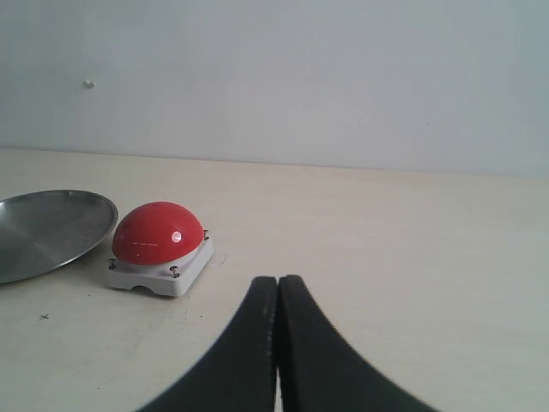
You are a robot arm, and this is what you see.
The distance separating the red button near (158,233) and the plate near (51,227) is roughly 21.3 centimeters.
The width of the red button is 10.2 centimeters.
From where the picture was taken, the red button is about 40.6 centimeters away.
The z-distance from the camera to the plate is 53.7 centimeters.
